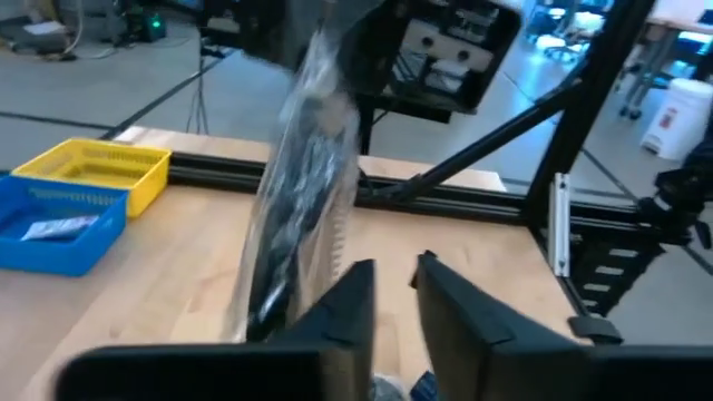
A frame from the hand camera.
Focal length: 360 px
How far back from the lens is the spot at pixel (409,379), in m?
About 0.359 m
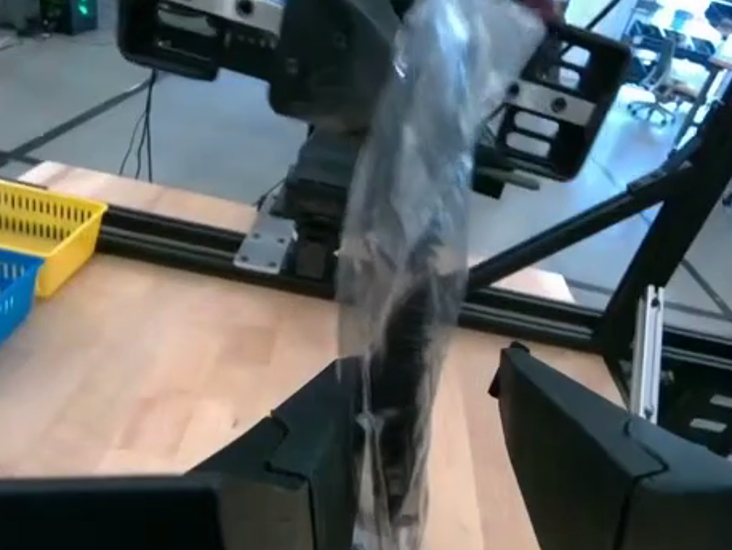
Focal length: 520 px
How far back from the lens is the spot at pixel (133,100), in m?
About 3.504 m
